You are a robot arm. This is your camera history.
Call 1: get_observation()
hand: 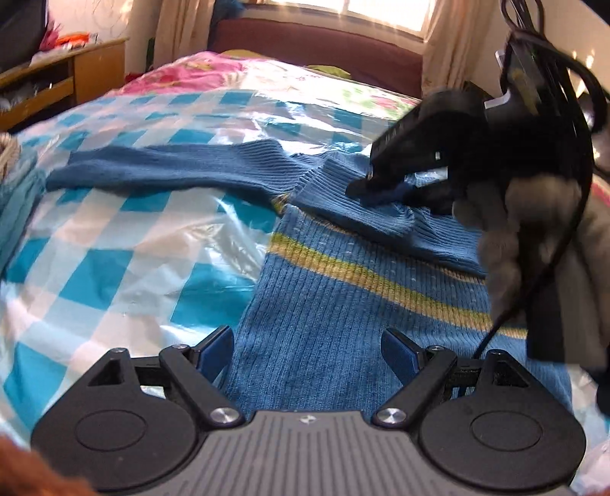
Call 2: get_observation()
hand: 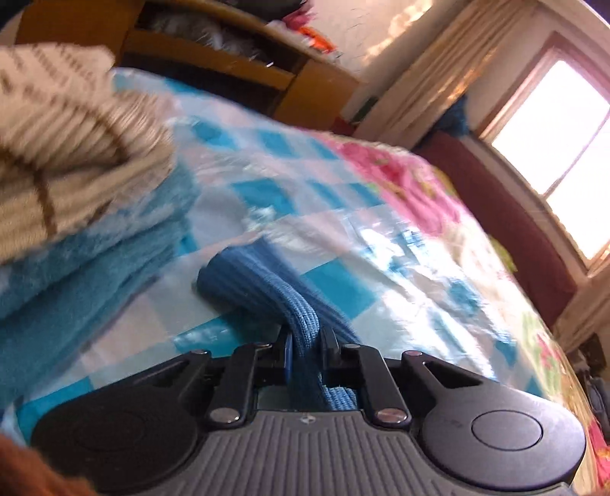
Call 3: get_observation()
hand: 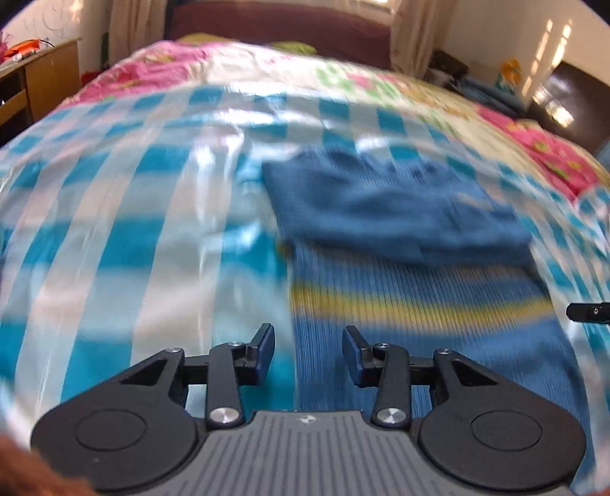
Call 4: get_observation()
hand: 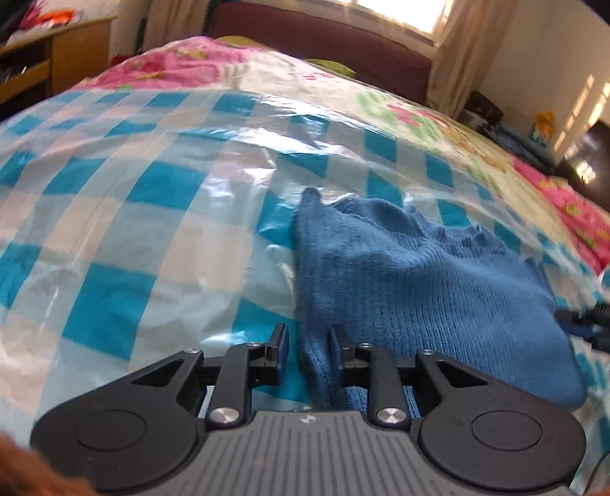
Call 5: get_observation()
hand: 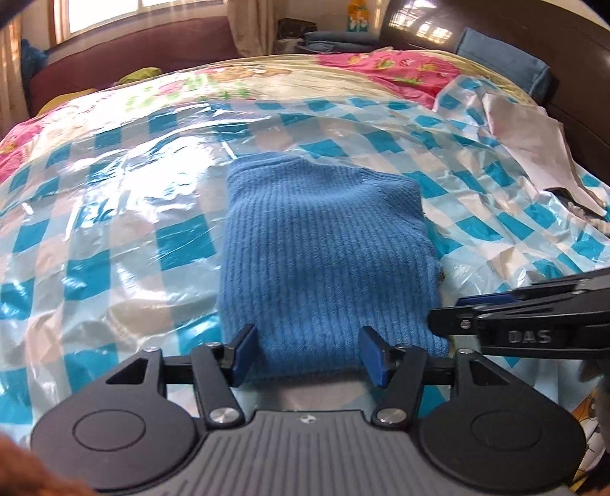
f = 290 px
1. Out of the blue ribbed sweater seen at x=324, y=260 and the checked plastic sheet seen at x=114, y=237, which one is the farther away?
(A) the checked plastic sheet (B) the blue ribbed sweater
(A) the checked plastic sheet
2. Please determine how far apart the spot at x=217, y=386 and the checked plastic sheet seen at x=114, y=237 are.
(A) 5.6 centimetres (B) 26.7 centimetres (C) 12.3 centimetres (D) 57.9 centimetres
(B) 26.7 centimetres
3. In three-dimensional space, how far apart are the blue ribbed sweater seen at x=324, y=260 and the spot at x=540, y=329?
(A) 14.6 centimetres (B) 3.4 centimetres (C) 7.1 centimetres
(A) 14.6 centimetres
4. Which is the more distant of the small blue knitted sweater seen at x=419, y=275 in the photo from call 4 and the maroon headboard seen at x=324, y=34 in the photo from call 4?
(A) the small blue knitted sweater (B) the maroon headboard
(B) the maroon headboard
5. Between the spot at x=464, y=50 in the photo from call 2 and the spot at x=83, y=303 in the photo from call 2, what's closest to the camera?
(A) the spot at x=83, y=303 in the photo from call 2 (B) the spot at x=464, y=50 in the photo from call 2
(A) the spot at x=83, y=303 in the photo from call 2
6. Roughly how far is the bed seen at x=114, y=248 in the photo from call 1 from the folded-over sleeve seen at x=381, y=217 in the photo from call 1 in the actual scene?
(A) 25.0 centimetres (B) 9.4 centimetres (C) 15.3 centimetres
(A) 25.0 centimetres
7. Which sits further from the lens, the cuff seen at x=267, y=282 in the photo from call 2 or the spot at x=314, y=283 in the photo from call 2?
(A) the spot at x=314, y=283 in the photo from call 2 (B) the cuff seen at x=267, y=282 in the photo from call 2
(A) the spot at x=314, y=283 in the photo from call 2
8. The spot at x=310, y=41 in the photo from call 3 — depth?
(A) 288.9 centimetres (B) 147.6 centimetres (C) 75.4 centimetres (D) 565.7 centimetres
(B) 147.6 centimetres
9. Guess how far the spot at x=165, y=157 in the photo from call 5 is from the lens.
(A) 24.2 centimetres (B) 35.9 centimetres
(B) 35.9 centimetres
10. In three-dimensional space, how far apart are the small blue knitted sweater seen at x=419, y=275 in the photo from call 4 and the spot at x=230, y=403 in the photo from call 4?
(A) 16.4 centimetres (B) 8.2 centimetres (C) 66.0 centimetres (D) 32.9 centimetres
(A) 16.4 centimetres
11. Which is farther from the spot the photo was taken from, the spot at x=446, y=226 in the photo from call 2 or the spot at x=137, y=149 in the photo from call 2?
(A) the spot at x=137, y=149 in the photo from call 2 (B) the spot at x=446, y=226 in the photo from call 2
(B) the spot at x=446, y=226 in the photo from call 2
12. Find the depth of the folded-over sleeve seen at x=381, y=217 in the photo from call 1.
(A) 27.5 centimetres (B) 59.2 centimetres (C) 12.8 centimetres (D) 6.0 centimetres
(A) 27.5 centimetres
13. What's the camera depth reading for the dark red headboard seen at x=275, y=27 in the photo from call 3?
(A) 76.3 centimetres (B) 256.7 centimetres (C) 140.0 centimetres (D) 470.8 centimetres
(C) 140.0 centimetres
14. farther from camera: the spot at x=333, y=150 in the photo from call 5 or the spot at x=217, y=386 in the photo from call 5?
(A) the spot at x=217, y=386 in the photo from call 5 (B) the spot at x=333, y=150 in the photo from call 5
(B) the spot at x=333, y=150 in the photo from call 5
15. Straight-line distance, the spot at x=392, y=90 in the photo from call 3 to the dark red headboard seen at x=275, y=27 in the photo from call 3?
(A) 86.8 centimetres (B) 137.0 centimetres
(B) 137.0 centimetres
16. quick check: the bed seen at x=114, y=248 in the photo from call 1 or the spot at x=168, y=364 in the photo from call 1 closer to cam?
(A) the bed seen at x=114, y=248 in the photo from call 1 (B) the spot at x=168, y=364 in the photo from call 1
(B) the spot at x=168, y=364 in the photo from call 1
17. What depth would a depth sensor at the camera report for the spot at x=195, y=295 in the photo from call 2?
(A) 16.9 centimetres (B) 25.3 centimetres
(A) 16.9 centimetres
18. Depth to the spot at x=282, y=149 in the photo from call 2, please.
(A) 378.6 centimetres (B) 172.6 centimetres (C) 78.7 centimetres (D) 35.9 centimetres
(D) 35.9 centimetres
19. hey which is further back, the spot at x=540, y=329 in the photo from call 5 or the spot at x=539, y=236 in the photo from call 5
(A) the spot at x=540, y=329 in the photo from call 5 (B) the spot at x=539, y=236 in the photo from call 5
(B) the spot at x=539, y=236 in the photo from call 5
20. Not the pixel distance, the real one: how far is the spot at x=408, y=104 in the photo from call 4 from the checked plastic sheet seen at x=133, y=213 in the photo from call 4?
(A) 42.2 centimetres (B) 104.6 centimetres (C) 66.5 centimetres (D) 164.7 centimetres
(B) 104.6 centimetres
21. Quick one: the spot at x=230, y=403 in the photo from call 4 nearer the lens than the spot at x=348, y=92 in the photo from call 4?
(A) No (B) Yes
(B) Yes
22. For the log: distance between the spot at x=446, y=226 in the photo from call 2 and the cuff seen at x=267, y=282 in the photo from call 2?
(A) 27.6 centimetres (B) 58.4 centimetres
(B) 58.4 centimetres
